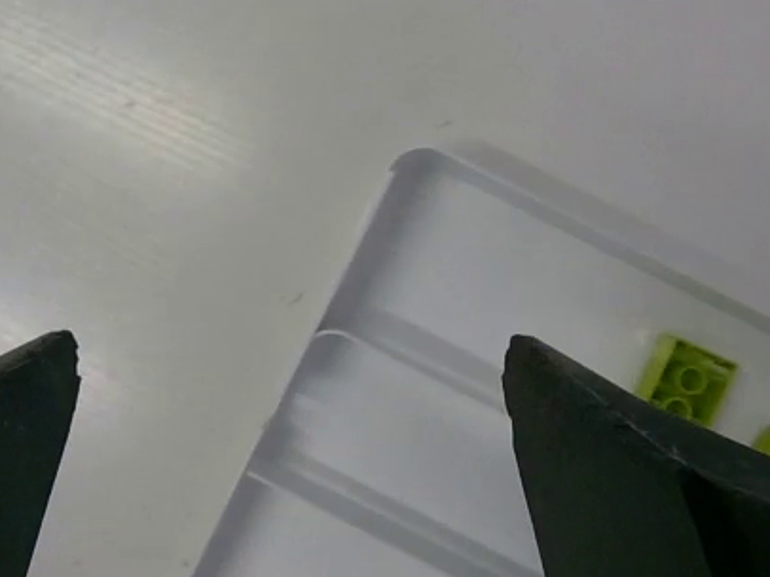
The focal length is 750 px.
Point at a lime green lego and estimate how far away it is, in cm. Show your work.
Pixel: (685, 380)
Edges: (649, 363), (723, 397)
Size in the image = √((723 - 649)² + (397 - 363)²) = 81 px
Real size ≈ 3.8 cm
Distance from the camera = focal length × real size / size in the image = 750 × 3.8 / 81 = 35.2 cm
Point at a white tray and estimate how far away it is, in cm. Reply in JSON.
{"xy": [372, 526], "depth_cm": 37.5}
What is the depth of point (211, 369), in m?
0.387
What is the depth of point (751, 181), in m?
0.364
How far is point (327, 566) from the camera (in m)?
0.378
